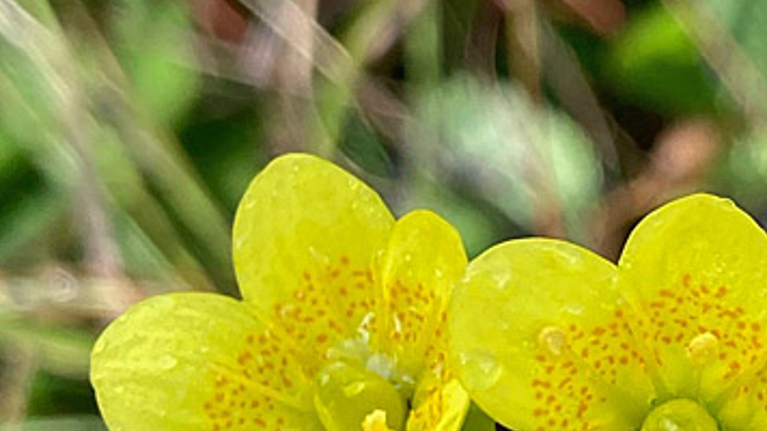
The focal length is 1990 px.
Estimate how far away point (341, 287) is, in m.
0.120
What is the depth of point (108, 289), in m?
0.164
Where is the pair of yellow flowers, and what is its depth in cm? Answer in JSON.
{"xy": [546, 356], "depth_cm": 11.3}
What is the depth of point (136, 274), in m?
0.170
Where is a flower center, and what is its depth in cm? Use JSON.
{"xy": [358, 408], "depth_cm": 11.8}
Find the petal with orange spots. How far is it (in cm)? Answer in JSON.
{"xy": [199, 384], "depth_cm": 11.9}
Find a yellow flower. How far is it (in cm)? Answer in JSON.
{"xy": [662, 416], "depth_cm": 11.7}
